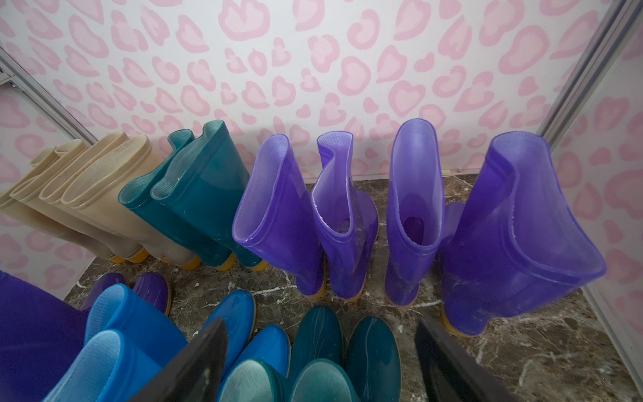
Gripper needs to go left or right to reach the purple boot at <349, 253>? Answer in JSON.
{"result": "right"}
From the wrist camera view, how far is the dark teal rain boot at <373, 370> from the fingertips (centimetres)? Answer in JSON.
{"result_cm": 30.0}
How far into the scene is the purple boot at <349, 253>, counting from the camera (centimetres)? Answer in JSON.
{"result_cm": 25.1}
